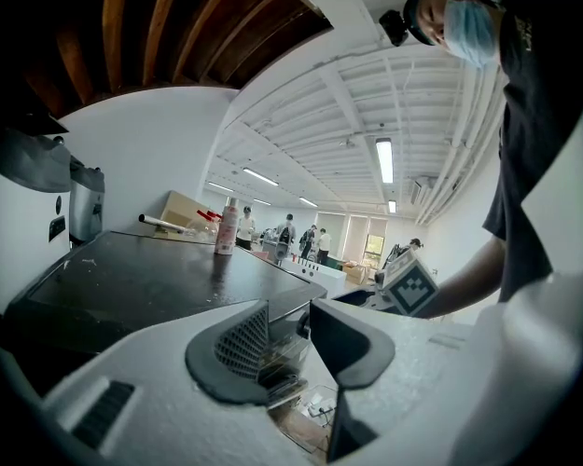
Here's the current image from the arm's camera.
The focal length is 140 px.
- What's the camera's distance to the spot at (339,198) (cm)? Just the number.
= 441.6
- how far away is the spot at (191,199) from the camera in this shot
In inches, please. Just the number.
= 47.0
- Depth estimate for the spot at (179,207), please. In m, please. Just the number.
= 1.070
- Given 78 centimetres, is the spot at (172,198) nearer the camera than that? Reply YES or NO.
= NO
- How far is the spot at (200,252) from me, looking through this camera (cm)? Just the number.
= 45.4
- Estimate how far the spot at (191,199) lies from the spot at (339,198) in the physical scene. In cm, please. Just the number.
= 417.8
